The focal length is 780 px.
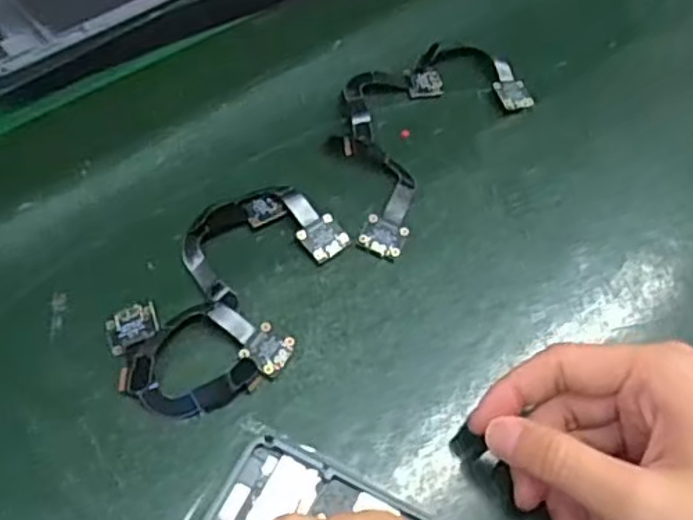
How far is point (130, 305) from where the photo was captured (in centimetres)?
34.5

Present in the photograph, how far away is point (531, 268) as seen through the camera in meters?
0.381

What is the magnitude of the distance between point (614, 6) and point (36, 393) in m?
0.395

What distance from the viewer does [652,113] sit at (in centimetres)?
43.5

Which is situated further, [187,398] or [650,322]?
[650,322]

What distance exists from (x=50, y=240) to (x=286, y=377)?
0.404 feet

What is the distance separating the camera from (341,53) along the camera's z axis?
1.406 ft

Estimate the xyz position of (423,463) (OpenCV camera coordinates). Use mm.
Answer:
(32, 85, 326)

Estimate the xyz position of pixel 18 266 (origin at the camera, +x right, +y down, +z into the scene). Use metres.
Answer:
(-0.143, 0.003, 0.349)

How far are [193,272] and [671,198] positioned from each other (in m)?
0.249

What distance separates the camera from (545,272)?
380mm

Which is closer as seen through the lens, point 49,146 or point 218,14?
point 49,146

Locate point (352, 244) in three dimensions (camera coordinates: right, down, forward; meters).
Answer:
(0.003, -0.007, 0.375)

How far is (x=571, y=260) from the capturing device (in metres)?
0.383

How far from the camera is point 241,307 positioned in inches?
13.91

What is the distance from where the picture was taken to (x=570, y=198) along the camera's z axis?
40.1 cm

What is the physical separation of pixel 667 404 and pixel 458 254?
0.130 m

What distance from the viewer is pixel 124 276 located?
0.354m

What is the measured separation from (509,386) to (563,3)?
278 mm

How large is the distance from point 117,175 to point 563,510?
25.0cm

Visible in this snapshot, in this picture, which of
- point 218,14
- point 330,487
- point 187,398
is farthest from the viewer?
point 218,14

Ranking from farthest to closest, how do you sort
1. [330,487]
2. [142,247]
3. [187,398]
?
[142,247]
[187,398]
[330,487]
